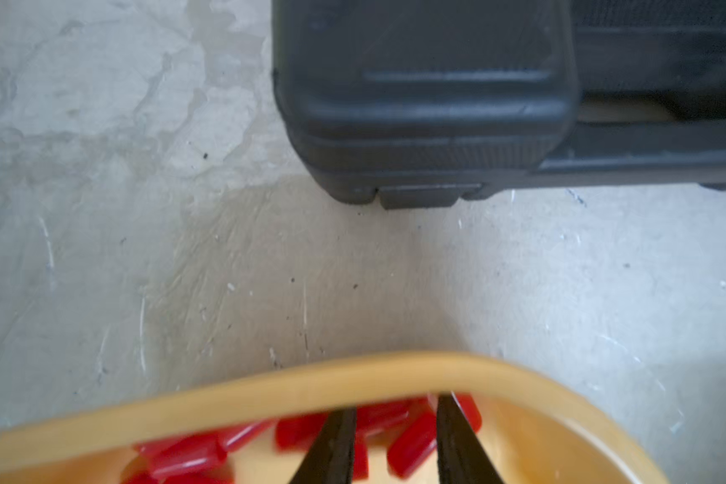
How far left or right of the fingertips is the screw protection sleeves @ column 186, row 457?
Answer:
Close to 7.0 centimeters to the left.
